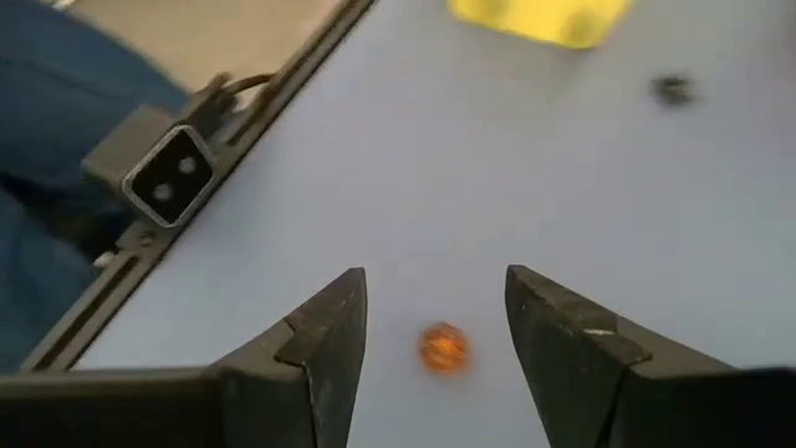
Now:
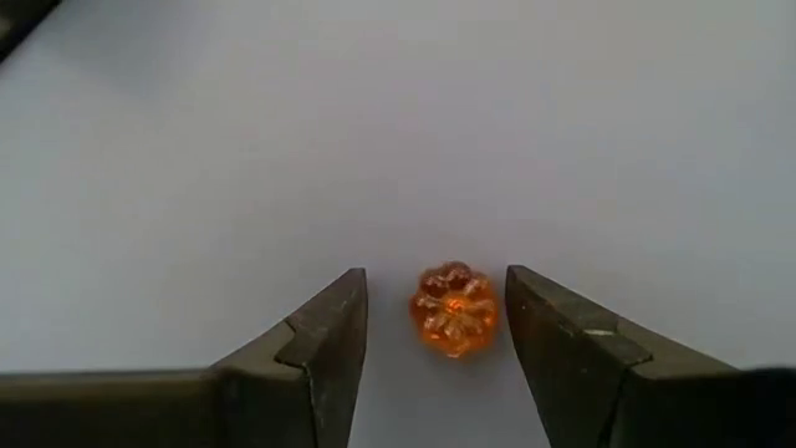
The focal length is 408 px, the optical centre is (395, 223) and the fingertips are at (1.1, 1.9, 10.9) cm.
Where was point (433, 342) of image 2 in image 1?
[430, 360]
